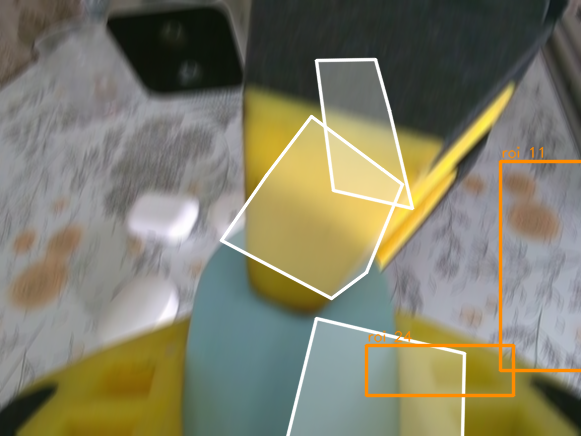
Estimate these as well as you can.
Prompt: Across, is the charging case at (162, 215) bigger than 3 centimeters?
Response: Yes.

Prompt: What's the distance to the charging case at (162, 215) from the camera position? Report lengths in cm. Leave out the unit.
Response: 32.8

